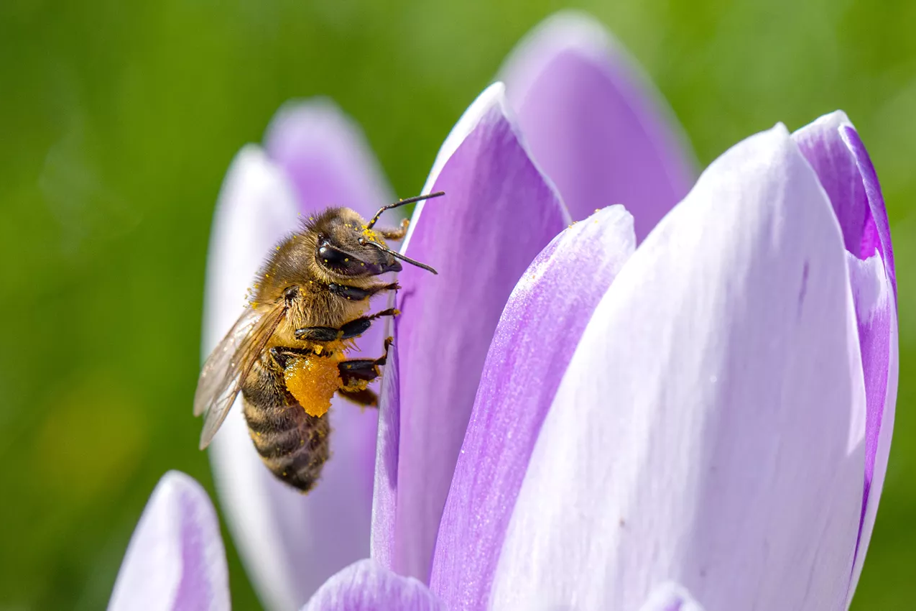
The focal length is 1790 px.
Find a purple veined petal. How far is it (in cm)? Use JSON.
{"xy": [451, 319], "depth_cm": 7.5}
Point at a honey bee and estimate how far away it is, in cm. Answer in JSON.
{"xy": [303, 338], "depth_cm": 8.5}
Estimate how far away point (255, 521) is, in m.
0.097
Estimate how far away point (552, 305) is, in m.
0.066
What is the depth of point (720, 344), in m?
0.063
